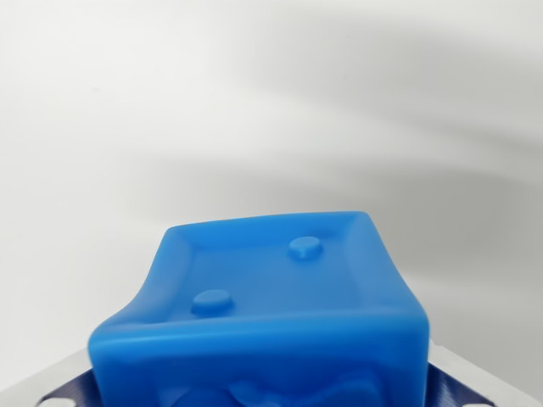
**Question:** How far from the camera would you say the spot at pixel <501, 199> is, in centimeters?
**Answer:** 24.7 centimeters.

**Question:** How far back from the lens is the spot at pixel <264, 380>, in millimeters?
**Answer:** 76 millimeters.

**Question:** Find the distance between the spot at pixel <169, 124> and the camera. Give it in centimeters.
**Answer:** 23.4 centimeters.

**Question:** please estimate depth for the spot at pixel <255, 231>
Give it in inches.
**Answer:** 4.3 inches.

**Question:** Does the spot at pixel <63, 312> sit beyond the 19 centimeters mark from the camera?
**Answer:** Yes.

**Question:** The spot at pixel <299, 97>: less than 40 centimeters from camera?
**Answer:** Yes.

